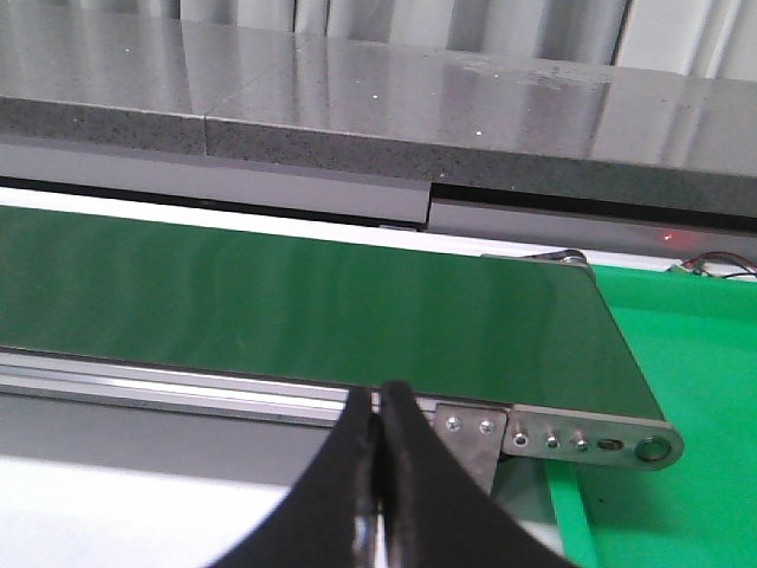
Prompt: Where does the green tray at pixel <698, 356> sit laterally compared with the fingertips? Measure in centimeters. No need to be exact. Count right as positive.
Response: 24

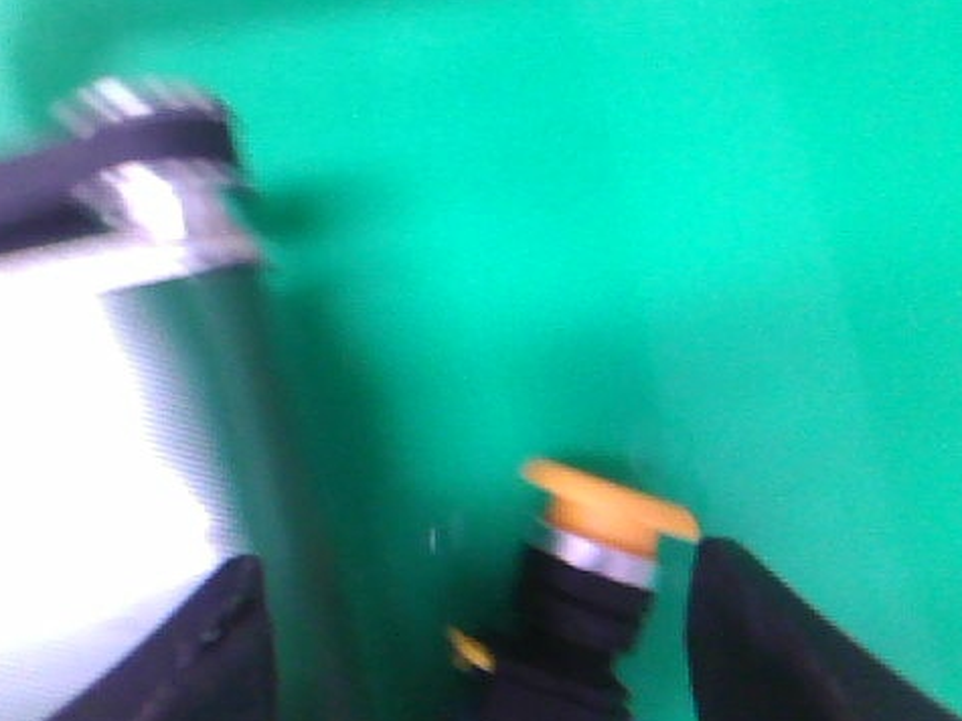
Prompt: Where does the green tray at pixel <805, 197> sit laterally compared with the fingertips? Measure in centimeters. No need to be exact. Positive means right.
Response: 8

